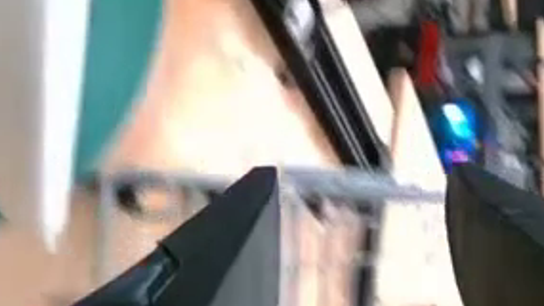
- nearer the camera, the spot at pixel <134, 218> or the spot at pixel <499, 226>: spot at pixel <499, 226>
- distance from camera to the spot at pixel <462, 52> (mm): 3303
- far object the spot at pixel <142, 18> vs the spot at pixel <216, 220>: spot at pixel <142, 18>
- line length the spot at pixel <216, 220> to the spot at pixel <142, 18> (mm): 261
- Euclidean distance the spot at pixel <79, 262> to the spot at pixel <462, 52> (mm): 3232
- depth at the spot at pixel <79, 262> (mm): 343
